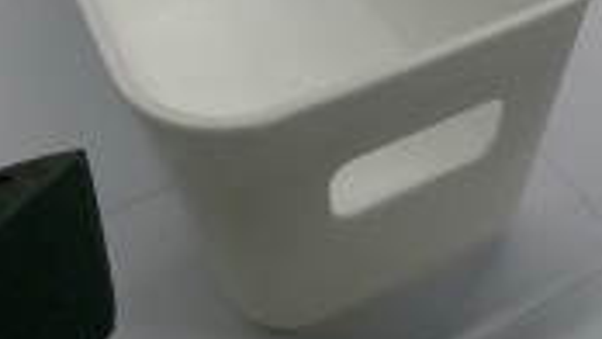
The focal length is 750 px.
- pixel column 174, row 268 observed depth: 8.7 in
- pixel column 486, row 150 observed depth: 6.5 in
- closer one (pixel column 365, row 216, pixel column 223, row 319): pixel column 365, row 216
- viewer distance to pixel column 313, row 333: 7.9 in
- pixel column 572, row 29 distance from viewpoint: 5.6 in
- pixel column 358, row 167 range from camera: 9.2 in
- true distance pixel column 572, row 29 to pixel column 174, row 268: 5.1 in
